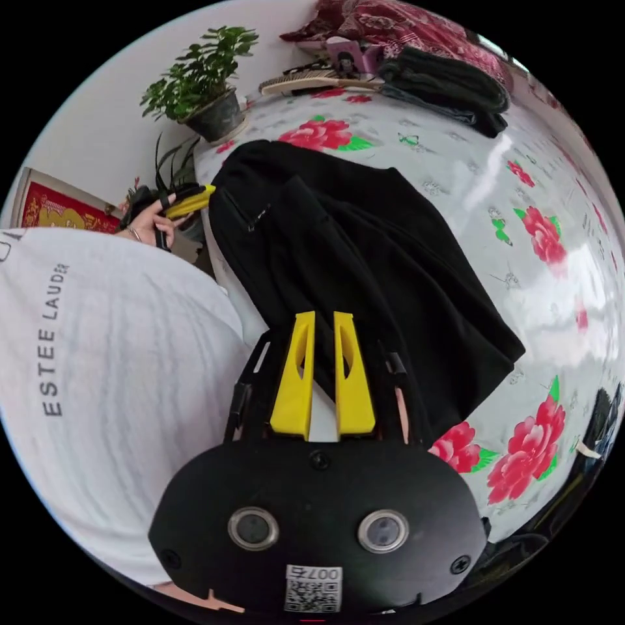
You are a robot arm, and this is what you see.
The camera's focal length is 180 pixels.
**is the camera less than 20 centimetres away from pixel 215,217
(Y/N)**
N.

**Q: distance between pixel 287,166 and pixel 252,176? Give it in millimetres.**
80 millimetres.

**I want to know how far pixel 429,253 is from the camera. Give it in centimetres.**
20.3 centimetres.

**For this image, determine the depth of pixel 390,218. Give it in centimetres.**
22.6 centimetres.

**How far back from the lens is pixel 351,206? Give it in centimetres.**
24.2 centimetres.

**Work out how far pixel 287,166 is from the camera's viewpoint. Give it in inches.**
10.8 inches.

